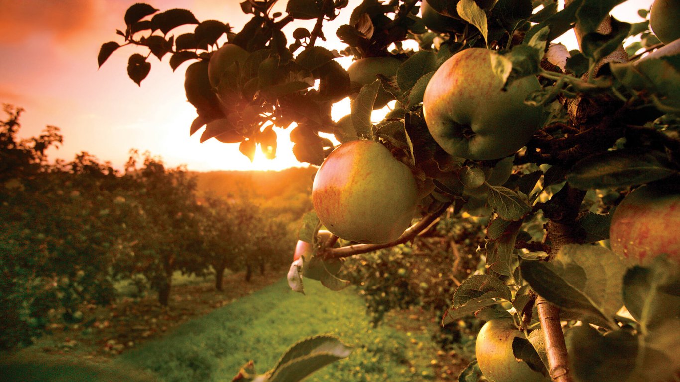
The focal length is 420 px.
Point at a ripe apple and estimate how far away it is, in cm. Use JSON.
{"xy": [479, 107], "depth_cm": 28.8}
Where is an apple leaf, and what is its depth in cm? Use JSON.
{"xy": [580, 282], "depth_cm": 23.6}
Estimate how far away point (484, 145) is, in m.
0.306
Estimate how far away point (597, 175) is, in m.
0.246
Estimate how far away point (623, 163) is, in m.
0.238
